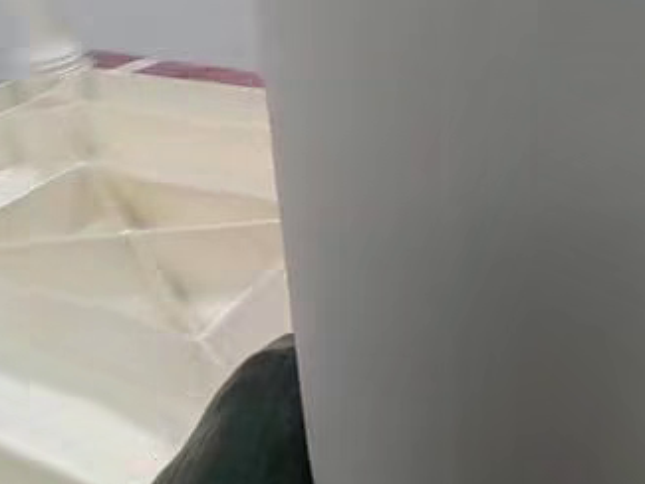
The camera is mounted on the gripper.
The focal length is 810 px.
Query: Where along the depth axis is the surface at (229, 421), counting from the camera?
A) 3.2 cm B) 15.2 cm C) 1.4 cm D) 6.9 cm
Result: D) 6.9 cm
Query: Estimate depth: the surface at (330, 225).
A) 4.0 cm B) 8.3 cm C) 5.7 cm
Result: C) 5.7 cm
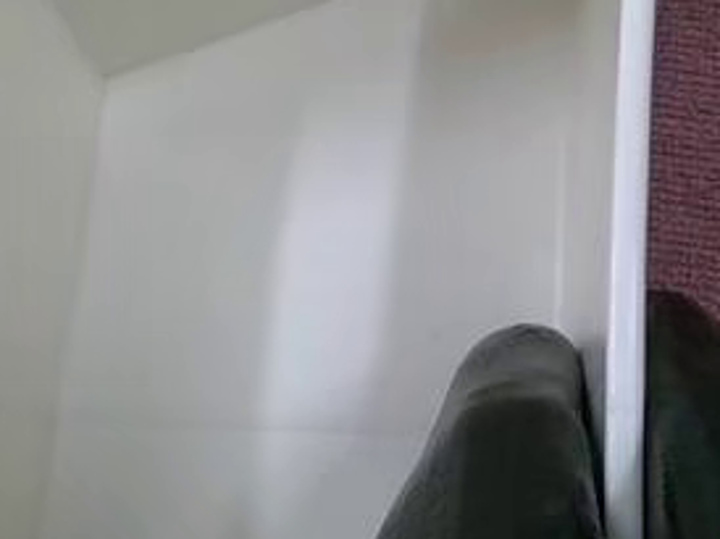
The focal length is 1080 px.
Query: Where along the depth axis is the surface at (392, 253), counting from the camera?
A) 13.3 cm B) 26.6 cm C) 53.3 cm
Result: A) 13.3 cm
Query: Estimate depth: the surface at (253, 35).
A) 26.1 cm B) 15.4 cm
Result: B) 15.4 cm
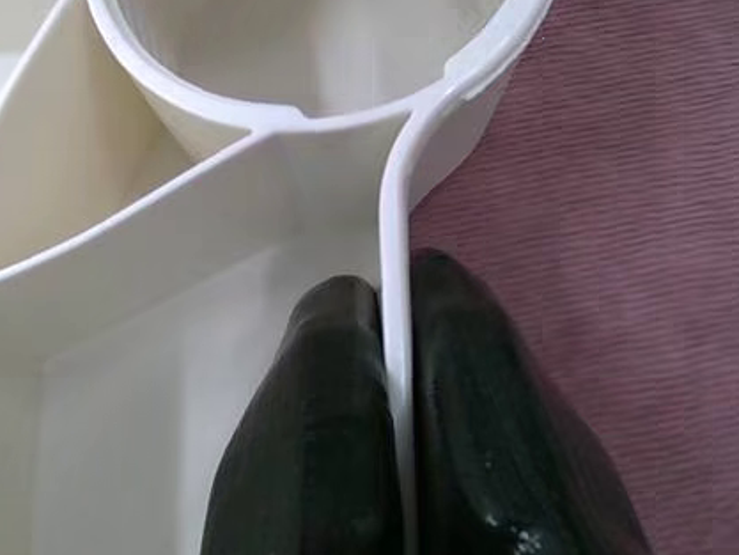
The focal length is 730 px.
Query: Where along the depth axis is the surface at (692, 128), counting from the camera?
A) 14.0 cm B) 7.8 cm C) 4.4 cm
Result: A) 14.0 cm
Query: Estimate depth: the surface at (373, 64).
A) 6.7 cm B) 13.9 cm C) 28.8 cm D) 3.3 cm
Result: B) 13.9 cm
